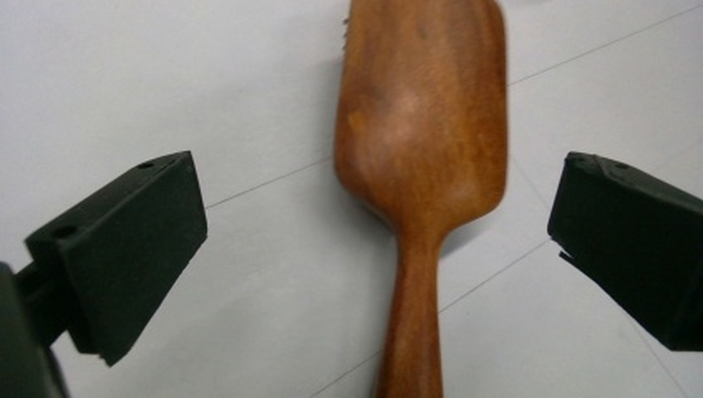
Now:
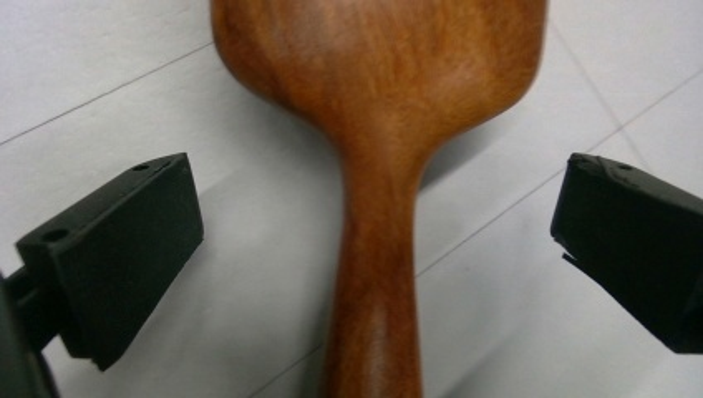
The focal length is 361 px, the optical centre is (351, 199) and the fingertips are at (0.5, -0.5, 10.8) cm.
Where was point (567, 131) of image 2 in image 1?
[530, 228]
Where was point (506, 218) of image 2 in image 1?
[492, 282]
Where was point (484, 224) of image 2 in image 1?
[478, 285]
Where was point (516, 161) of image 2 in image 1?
[497, 246]
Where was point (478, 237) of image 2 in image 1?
[474, 293]
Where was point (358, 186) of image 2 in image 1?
[408, 248]
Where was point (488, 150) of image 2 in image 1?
[480, 237]
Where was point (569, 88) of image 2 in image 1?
[529, 203]
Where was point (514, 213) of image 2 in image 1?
[497, 279]
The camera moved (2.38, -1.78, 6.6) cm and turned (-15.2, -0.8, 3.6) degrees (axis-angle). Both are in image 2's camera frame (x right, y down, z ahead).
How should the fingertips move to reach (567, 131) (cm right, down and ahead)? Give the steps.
Match in image 1: (530, 228)
Lens distortion: small
Without the rotation = (530, 228) rotated by (15.2, 0.8, -3.6) degrees = (538, 119)
Parallax in x = 538 - 567 = -29 px
Pixels from centre = 538 - 351 = 187 px
Depth = (focal length * move right - pixels from centre * move ahead) / parallax = (361 * 2.38 - 187 * 6.6) / (-29) = (859.18 - 1234.2) / (-29) = -375.02 / (-29) = 12.9 cm
Right of the camera = (x - centre x) * depth / focal length = (567 - 351) * 12.9 / 361 = 7.7 cm
Down from the camera = (y - centre y) * depth / focal length = (131 - 199) * 12.9 / 361 = -2.4 cm
Offset = (right, down, depth) - fingertips = (7.7, -2.4, 12.9) - (0.5, -0.5, 10.8) = (7.2, -1.9, 2.1) cm
Between the fingers? no
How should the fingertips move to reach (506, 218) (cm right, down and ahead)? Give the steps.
Match in image 1: (492, 282)
Lens distortion: small
Without the rotation = (492, 282) rotated by (15.2, 0.8, -3.6) degrees = (497, 176)
Parallax in y = 176 - 218 = -42 px
Pixels from centre = 176 - 199 = -23 px
Depth = (focal length * move down - pixels from centre * move ahead) / parallax = (361 * (-1.78) - (-23) * 6.6) / (-42) = (-642.58 - (-151.8)) / (-42) = -490.78 / (-42) = 11.7 cm
Right of the camera = (x - centre x) * depth / focal length = (506 - 351) * 11.7 / 361 = 5.0 cm
Down from the camera = (y - centre y) * depth / focal length = (218 - 199) * 11.7 / 361 = 0.6 cm
Offset = (right, down, depth) - fingertips = (5.0, 0.6, 11.7) - (0.5, -0.5, 10.8) = (4.5, 1.1, 0.9) cm
Between the fingers? maybe
